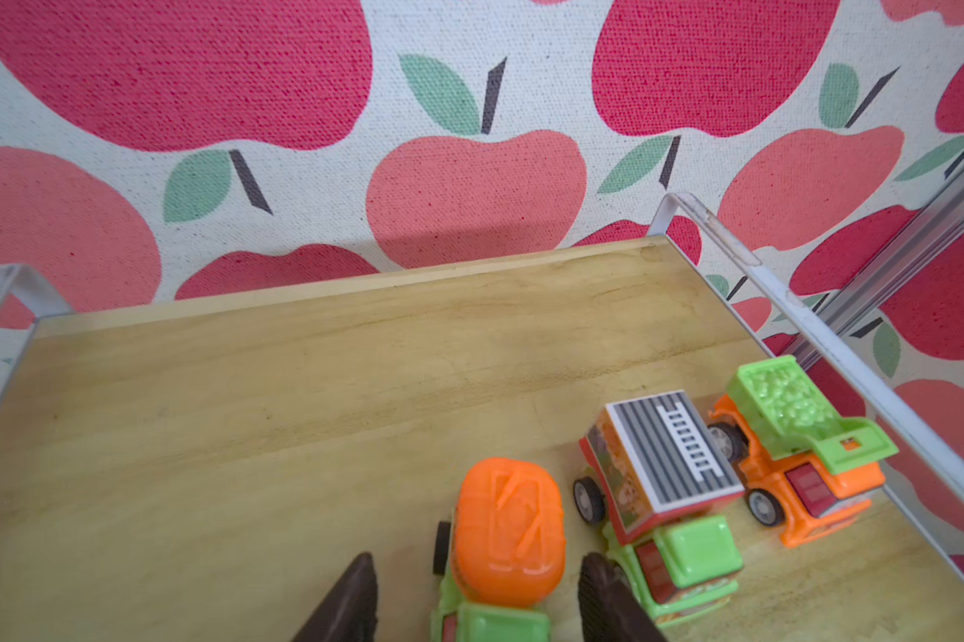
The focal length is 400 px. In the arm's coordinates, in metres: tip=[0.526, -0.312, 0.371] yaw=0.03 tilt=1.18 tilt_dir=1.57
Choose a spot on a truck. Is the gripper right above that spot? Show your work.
Truck: at (804, 454)
Going straight down, the gripper lands at: (477, 572)
Gap right in the image ≈ 0.097 m
Gap up in the image ≈ 0.029 m
Image right, in the arm's axes = (cos(yaw), sin(yaw)) = (cos(0.03), sin(0.03)) = (1.000, 0.030)
Image up, in the arm's axes = (-sin(yaw), cos(yaw)) = (-0.030, 1.000)
Move = gap right × image right + gap up × image up = 0.097 × (1.000, 0.030) + 0.029 × (-0.030, 1.000) = (0.096, 0.032) m
Goal = tip + move = (0.526, -0.312) + (0.096, 0.032) = (0.622, -0.280) m
Distance to move = √(0.096² + 0.032²) = 0.101 m
Lined up (within 0.02 m)? 0.101 ≥ 0.02, so no
